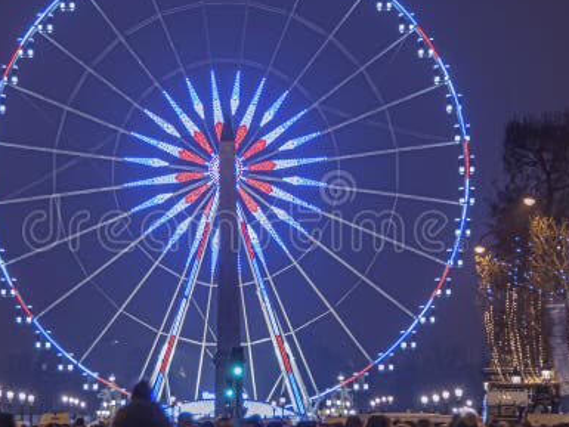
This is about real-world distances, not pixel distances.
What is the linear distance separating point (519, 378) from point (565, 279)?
1141 cm

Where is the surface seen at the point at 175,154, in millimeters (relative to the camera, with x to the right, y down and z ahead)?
(-2564, -1386, 39698)

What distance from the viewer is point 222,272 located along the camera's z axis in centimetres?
4832

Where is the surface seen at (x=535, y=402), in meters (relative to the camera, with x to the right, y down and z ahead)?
(9.28, 6.99, 62.90)

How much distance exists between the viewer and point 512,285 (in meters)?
78.1

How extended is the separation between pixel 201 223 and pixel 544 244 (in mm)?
32053

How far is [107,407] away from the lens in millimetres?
75294

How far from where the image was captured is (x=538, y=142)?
7490 centimetres

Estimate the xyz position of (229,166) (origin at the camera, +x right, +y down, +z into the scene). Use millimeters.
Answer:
(-1271, -1099, 39385)

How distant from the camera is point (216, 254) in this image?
40.3 m

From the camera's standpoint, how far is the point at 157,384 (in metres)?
41.7

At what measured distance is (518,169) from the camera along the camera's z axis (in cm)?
7620

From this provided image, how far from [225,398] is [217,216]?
27.8 feet

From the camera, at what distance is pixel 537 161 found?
247 feet

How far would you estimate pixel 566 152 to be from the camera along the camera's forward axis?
73797 millimetres

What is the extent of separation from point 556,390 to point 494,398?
118 inches
